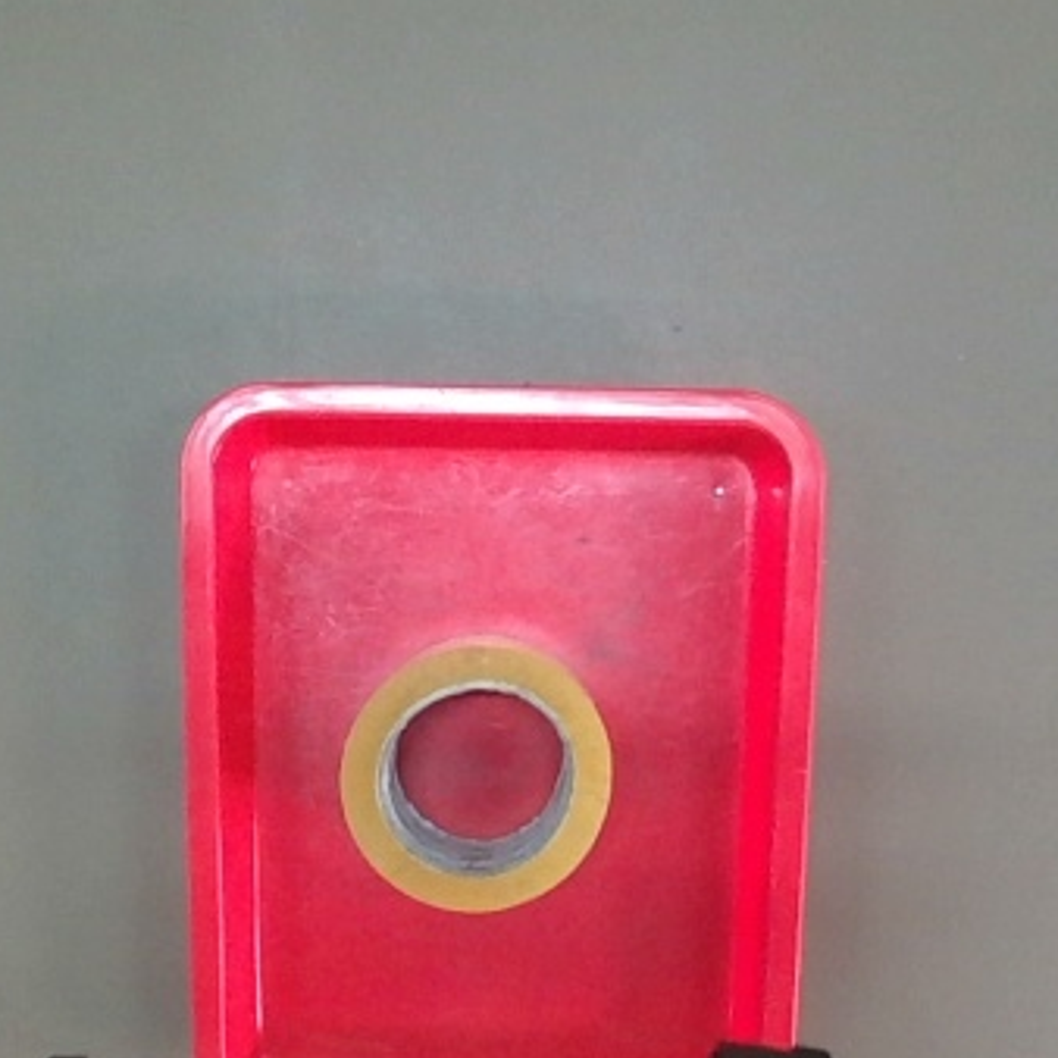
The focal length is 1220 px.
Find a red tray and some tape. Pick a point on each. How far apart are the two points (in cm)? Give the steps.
Red tray: pixel (502, 624), depth: about 53.9 cm
Tape: pixel (461, 874), depth: about 50.7 cm
Gap across the image: about 10.8 cm
Depth gap = 53.9 - 50.7 = 3.2 cm
Straight-line distance = sqrt(gap across the image^2 + depth gap^2) = sqrt(10.8^2 + 3.2^2) = 11.3 cm
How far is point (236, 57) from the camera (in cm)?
50.6
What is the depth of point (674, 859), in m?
0.554
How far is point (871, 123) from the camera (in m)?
0.509
